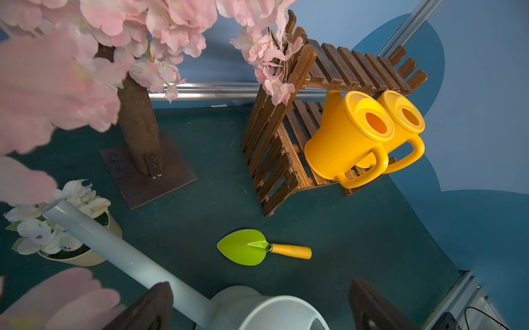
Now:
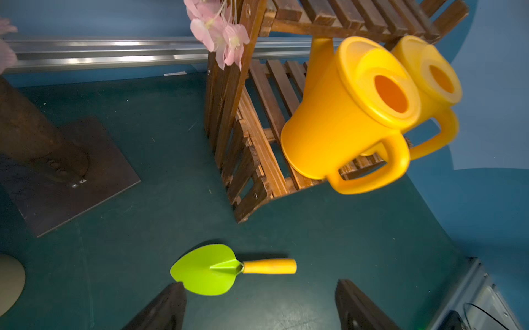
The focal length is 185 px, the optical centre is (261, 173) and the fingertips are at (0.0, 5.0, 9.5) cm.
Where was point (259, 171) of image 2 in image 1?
[292, 169]
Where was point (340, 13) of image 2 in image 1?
[345, 78]
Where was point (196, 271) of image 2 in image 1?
[237, 246]
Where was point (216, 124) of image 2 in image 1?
[255, 141]
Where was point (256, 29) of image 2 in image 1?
[299, 86]
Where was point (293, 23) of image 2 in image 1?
[319, 83]
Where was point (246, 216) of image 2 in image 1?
[273, 209]
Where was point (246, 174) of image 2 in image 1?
[280, 173]
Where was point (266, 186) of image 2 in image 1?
[297, 177]
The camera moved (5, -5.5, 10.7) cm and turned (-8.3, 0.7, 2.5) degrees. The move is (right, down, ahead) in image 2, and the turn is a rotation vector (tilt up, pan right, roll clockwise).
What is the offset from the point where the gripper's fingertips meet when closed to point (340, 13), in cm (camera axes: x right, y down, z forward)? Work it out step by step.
Same point in image 1: (345, 78)
Lens distortion: small
Corrected for the turn = (345, 78) rotated by (8.3, -0.7, -2.5) degrees = (345, 38)
Parallax in y = 38 − 13 = 25 px
Pixels from centre = 38 − 173 = -135 px
Depth = (focal length × move down − pixels from centre × move ahead) / parallax = (185 × (-5.5) − (-135) × 10.7) / 25 = (-1017.5 − (-1444.5)) / 25 = 427 / 25 = 17.1 cm
Right of the camera ≈ 7.3 cm
Down from the camera ≈ -13.9 cm
From the fingertips = (right, down, depth) − fingertips = (7.3, -13.9, 17.1) − (0.0, 5.0, 9.5) = (7.3, -18.9, 7.6) cm
Between the fingers? no
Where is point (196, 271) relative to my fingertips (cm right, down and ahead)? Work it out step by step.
Same point in image 1: (237, 246)
Lens distortion: small
Corrected for the turn = (237, 246) rotated by (8.3, -0.7, -2.5) degrees = (238, 218)
Parallax in y = 218 − 271 = -53 px
Pixels from centre = 218 − 173 = 45 px
Depth = (focal length × move down − pixels from centre × move ahead) / parallax = (185 × (-5.5) − 45 × 10.7) / (-53) = (-1017.5 − 481.5) / (-53) = -1499 / (-53) = 28.3 cm
Right of the camera ≈ -9.9 cm
Down from the camera ≈ 14.0 cm
From the fingertips = (right, down, depth) − fingertips = (-9.9, 14.0, 28.3) − (0.0, 5.0, 9.5) = (-9.9, 9.0, 18.8) cm
Between the fingers? no
